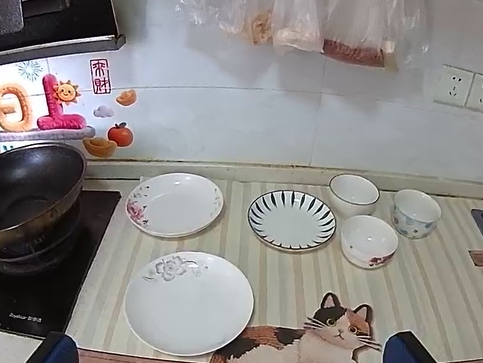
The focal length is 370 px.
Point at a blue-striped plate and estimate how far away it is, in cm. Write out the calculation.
Location: (292, 219)
Edge pixels: (247, 221), (336, 221)
Apparent size = 336 - 247 = 89 px
Physical size ≈ 19.1 cm
Depth = focal length * physical size / apparent size = 370 * 19.1 / 89 = 79.4 cm
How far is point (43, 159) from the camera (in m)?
0.73
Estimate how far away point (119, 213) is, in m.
0.81
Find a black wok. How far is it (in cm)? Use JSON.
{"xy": [15, 197], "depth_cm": 72.0}
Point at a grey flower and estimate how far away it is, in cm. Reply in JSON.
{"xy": [189, 302], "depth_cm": 63.2}
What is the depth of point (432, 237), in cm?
77.0
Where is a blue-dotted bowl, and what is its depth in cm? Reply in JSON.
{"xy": [417, 214], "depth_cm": 78.6}
